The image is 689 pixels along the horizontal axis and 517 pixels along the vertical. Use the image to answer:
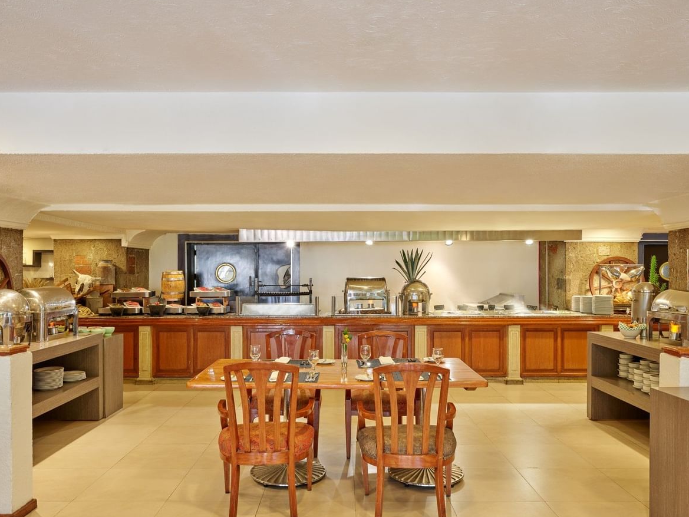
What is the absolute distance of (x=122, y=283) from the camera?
376 inches

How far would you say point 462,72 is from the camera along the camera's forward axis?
2.86 m

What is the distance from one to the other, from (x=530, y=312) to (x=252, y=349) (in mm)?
5620

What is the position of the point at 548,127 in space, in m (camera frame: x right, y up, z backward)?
(1.22, 0.78, -3.21)

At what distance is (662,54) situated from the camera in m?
2.60

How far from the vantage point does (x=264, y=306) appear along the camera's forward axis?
340 inches

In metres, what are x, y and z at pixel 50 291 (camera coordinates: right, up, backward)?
(-2.98, -0.34, -5.47)

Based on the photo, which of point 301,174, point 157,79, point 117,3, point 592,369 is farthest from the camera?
point 592,369

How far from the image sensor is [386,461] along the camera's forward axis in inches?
131

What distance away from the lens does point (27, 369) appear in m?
3.65

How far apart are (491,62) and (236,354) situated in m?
6.02

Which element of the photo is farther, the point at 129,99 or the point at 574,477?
the point at 574,477

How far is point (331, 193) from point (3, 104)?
101 inches

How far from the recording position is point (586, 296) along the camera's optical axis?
811 centimetres

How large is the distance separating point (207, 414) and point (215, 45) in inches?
178

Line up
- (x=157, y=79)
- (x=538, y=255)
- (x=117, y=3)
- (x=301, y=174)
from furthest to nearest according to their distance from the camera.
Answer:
1. (x=538, y=255)
2. (x=301, y=174)
3. (x=157, y=79)
4. (x=117, y=3)

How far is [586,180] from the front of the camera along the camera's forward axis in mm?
4201

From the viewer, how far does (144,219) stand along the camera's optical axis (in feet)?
23.1

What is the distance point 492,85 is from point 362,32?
3.29ft

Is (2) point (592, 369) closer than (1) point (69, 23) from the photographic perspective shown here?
No

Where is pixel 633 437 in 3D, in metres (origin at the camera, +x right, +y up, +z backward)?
(2.85, -1.76, -5.15)

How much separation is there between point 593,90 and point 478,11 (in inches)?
51.6

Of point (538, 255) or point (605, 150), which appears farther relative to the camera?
point (538, 255)
